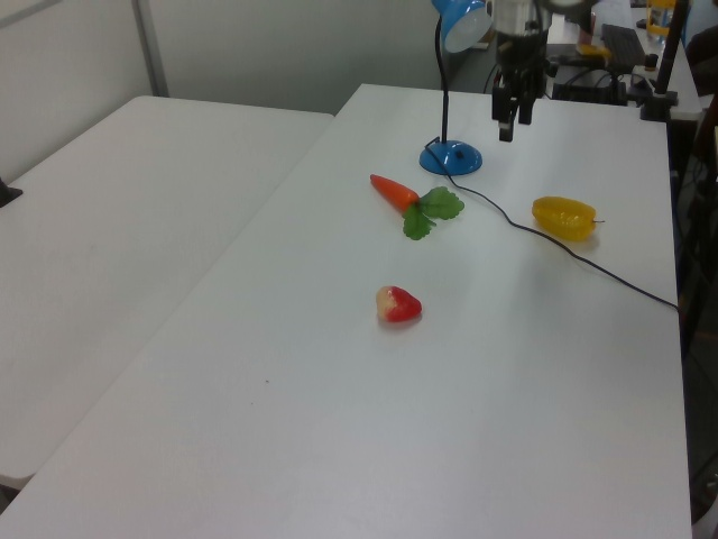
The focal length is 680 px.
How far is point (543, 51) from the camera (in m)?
1.035
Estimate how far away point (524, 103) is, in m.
1.141
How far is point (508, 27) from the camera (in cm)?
100.3
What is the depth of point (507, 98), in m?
1.038
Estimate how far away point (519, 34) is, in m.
1.013
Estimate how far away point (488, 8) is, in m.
1.077
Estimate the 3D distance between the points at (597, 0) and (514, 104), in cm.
23.3
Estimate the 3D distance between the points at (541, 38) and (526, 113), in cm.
15.5
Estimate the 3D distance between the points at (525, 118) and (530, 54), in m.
0.148
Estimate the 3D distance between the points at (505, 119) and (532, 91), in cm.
8.9
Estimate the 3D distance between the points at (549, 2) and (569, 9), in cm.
2.7
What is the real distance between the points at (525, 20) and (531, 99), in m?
0.165
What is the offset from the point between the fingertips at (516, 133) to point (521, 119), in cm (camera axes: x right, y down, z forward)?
1.2, -2.7, 2.1
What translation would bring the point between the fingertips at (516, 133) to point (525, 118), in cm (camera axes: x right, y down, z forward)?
1.9, -2.8, 1.5
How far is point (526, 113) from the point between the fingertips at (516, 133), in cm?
4.0
